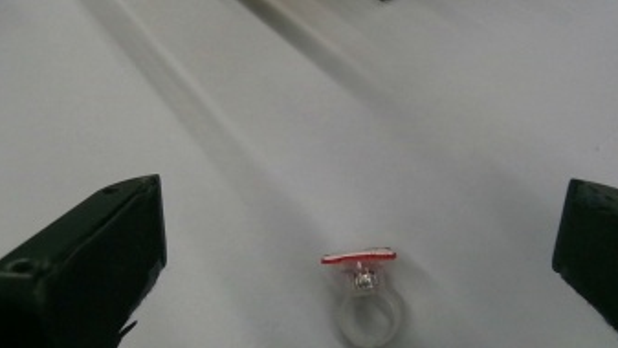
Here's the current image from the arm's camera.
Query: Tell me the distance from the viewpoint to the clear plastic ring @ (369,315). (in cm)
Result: 13.8 centimetres
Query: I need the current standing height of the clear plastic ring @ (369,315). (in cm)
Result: 1.8 centimetres
